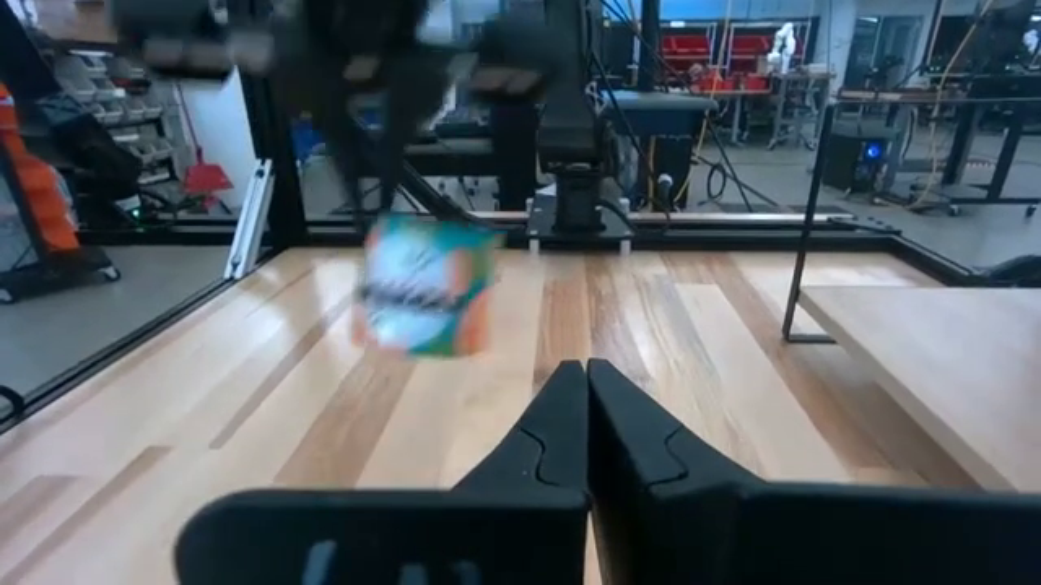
The width across the carrot-label can works out to 5.7 cm.
